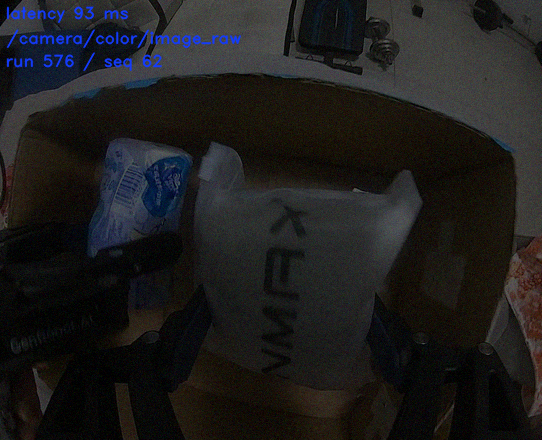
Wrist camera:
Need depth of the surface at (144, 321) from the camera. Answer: I'd say 204 mm.
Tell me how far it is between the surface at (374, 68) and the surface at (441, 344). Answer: Best guess: 1121 mm.
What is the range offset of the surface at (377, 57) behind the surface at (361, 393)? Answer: It's 641 mm farther away.
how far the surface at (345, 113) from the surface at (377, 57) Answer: Around 1075 mm.
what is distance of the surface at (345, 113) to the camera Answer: Looks like 91 mm.
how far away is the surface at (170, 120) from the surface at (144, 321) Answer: That's roughly 190 mm.
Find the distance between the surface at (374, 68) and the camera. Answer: Maybe 849 mm.
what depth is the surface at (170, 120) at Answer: Depth: 129 mm.
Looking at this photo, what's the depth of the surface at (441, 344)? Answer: Around 96 mm.
